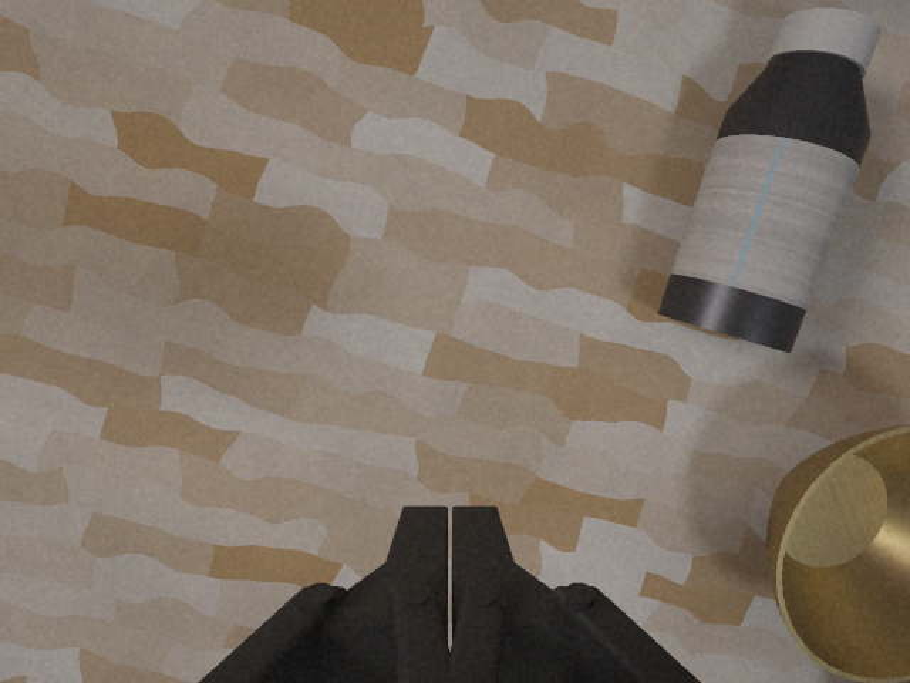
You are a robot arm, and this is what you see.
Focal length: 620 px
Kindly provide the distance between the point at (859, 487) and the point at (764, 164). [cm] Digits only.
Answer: 15
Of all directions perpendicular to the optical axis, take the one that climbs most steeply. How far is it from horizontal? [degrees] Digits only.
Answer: 12
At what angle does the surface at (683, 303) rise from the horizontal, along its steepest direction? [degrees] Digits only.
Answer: 70
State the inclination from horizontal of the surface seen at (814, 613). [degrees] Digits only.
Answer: 58
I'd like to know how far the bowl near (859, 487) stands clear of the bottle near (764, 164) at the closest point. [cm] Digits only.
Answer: 4
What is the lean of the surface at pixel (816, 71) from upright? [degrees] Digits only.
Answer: 53
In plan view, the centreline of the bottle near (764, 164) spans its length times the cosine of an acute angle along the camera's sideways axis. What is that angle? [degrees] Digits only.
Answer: 74
